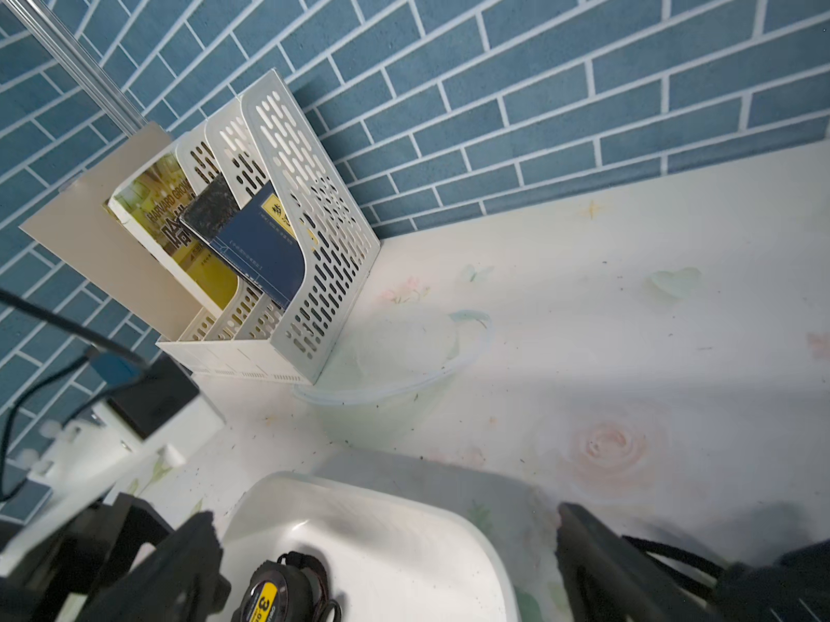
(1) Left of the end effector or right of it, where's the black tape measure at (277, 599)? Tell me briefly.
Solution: Should be left.
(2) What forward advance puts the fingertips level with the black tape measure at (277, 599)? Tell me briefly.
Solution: Approx. 0.090 m.
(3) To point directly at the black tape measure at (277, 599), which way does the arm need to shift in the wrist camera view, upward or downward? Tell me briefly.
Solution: Down, in its own frame.
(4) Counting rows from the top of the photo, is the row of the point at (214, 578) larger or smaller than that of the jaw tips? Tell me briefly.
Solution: The row number is larger for the point at (214, 578).
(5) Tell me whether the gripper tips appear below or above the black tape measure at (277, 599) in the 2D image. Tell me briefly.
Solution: In the 2D image, the gripper tips are above the black tape measure at (277, 599).
